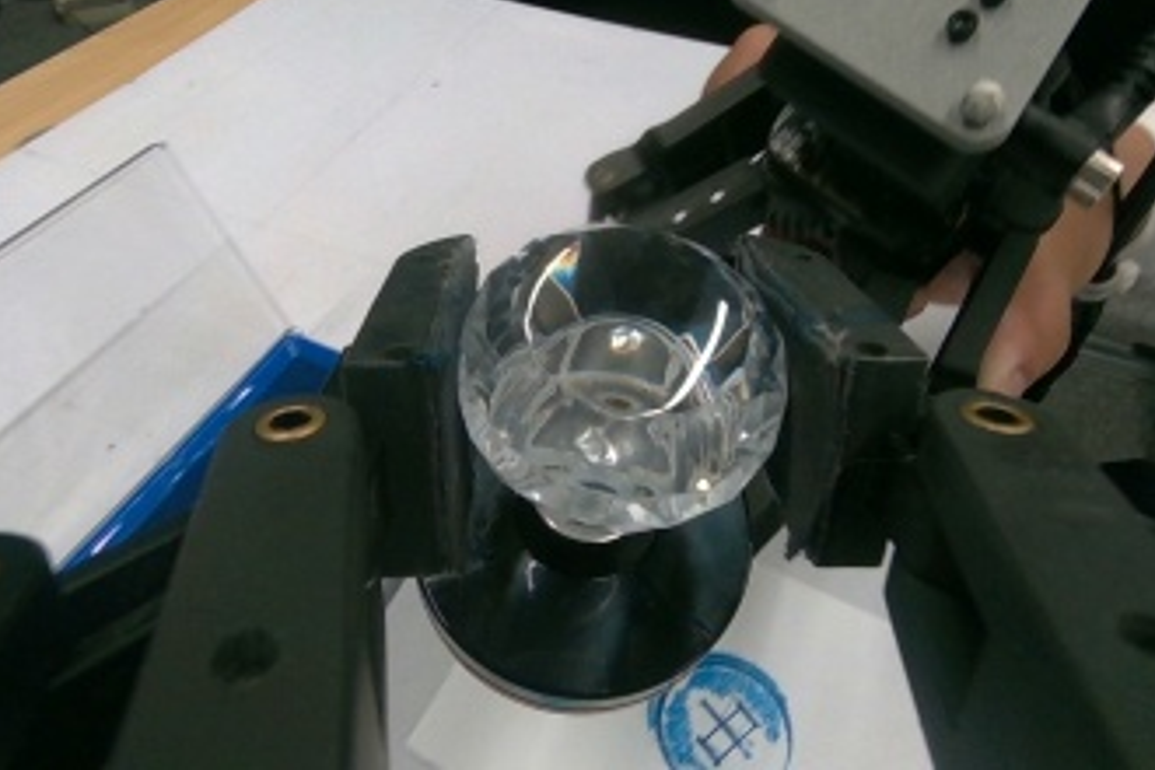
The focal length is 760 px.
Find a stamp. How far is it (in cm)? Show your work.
Pixel: (719, 719)
Edge pixels: (649, 710), (785, 710)
Span in pixels = 785 - 649 = 136 px
Physical span: about 4.1 cm
Depth = focal length * physical span / span in pixels = 760 * 4.1 / 136 = 22.9 cm
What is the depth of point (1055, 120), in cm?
12.8
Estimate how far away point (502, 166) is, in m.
0.408
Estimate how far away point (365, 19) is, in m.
0.515
